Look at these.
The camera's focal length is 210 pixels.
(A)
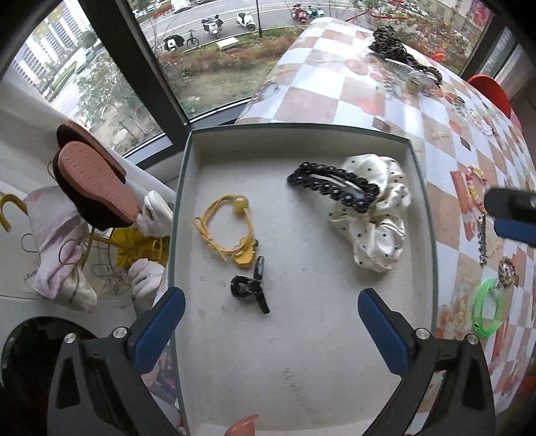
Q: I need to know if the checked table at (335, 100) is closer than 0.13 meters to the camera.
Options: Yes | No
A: No
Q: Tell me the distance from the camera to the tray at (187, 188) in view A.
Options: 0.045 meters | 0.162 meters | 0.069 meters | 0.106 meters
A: 0.162 meters
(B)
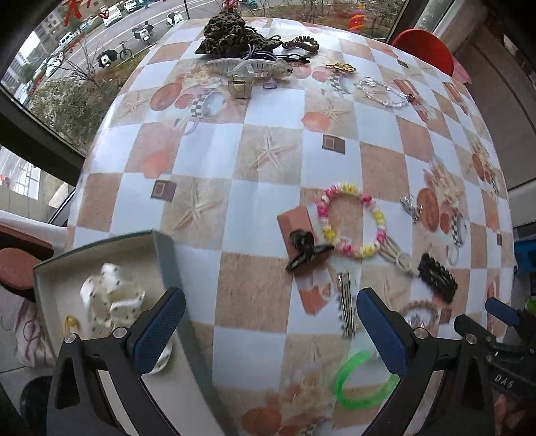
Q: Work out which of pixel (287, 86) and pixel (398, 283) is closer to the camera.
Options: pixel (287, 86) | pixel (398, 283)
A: pixel (398, 283)
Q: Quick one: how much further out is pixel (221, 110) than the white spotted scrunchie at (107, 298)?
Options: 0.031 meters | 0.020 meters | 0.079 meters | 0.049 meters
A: 0.079 meters
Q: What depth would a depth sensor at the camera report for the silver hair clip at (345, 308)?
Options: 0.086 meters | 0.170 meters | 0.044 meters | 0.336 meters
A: 0.170 meters
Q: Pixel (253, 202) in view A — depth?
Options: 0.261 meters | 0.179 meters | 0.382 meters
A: 0.179 meters
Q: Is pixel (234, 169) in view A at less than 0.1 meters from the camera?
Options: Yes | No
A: No
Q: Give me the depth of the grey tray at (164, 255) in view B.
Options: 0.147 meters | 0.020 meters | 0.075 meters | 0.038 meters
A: 0.147 meters
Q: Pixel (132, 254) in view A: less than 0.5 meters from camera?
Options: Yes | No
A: No
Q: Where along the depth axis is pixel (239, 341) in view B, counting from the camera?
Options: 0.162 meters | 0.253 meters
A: 0.162 meters
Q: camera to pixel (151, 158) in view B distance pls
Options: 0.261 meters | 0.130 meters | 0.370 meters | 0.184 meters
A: 0.184 meters
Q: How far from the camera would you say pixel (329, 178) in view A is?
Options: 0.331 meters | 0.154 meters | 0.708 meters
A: 0.154 meters
